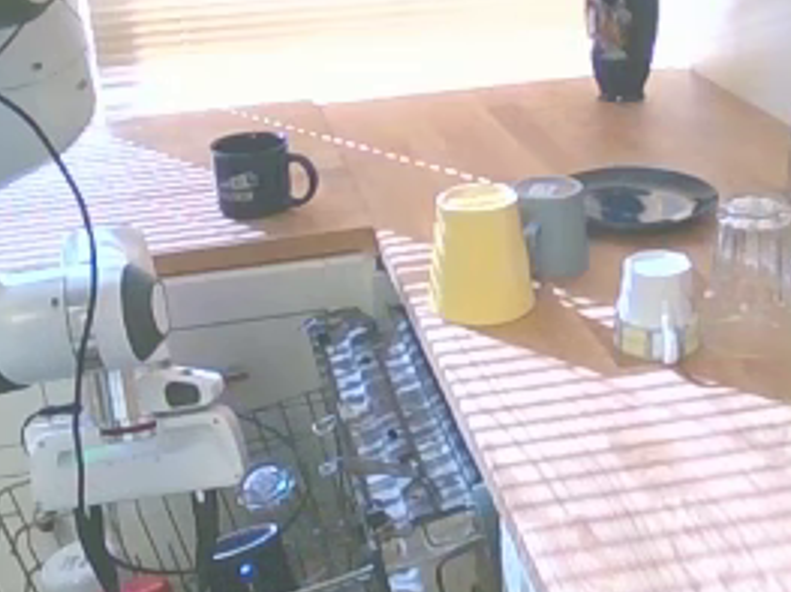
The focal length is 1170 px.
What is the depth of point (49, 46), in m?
0.81
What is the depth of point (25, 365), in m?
0.97
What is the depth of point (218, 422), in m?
1.08
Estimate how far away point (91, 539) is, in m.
1.10
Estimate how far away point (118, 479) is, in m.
1.09
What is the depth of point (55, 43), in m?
0.81
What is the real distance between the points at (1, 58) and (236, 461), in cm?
44.9
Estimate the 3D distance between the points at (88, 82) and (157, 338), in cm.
24.8
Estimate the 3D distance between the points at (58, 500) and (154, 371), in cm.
15.4
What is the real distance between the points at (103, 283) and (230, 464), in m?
0.22
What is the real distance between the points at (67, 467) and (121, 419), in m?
0.08
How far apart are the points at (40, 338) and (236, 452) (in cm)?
21.9
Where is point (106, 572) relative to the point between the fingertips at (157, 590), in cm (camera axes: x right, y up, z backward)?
-4.6, 2.0, 1.1
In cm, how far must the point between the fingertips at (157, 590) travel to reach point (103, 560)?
5.9
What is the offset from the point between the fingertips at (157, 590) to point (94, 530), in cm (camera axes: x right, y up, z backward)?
-5.6, 6.0, 1.4
